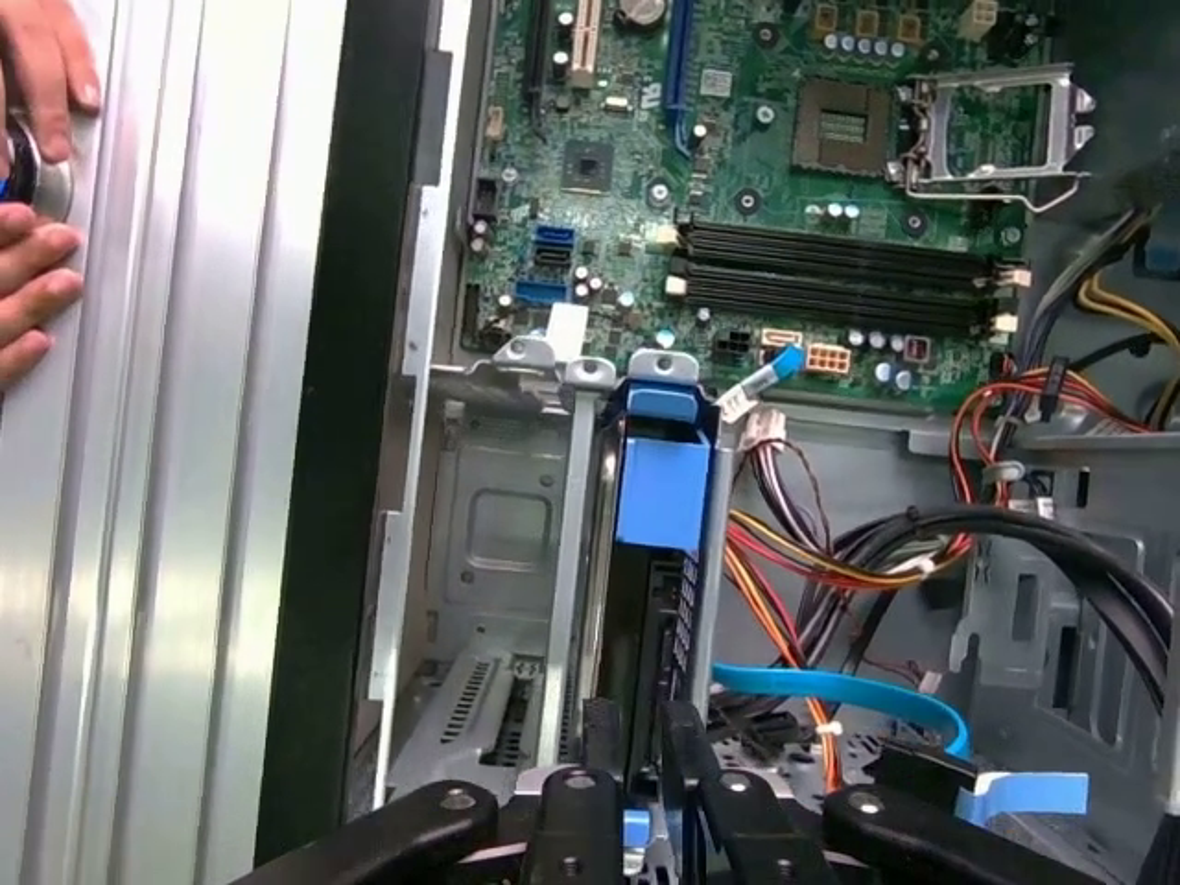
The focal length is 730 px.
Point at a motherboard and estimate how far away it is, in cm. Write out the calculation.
Pixel: (747, 179)
Endpoints: (479, 151), (1028, 211)
Span in pixels = √((1028 - 479)² + (211 - 151)²) = 552 px
Physical span ≈ 24.7 cm
Distance = focal length · physical span / span in pixels = 730 · 24.7 / 552 = 32.7 cm
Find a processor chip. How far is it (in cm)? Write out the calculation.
Pixel: (841, 128)
Endpoints: (796, 122), (890, 134)
Span in pixels = √((890 - 796)² + (134 - 122)²) = 95 px
Physical span ≈ 4.2 cm
Distance = focal length · physical span / span in pixels = 730 · 4.2 / 95 = 32.3 cm
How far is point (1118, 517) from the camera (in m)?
0.252
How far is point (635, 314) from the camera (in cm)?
31.9
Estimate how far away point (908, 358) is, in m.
0.318
